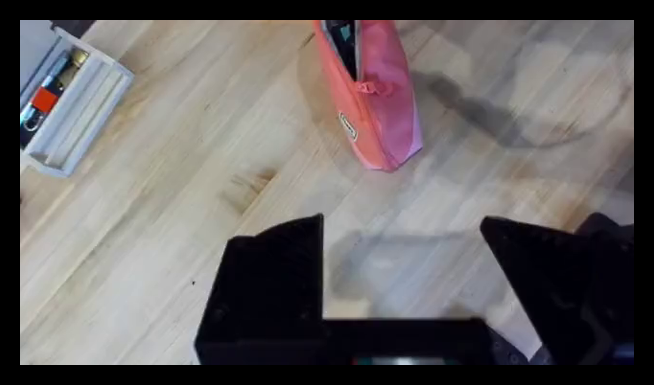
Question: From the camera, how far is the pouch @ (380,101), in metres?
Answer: 0.375 metres

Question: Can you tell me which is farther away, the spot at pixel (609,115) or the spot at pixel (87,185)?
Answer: The spot at pixel (87,185)

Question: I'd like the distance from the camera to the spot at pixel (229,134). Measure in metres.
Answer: 0.481 metres

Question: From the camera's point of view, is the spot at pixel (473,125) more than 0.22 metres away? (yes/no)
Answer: Yes

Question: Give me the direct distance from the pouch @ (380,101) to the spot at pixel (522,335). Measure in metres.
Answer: 0.296 metres

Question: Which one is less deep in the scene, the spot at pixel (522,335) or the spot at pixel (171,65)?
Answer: The spot at pixel (522,335)

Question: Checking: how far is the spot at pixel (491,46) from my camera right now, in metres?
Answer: 0.441 metres

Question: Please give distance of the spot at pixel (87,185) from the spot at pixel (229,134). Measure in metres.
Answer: 0.225 metres

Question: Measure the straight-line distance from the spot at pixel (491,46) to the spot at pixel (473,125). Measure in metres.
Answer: 0.108 metres

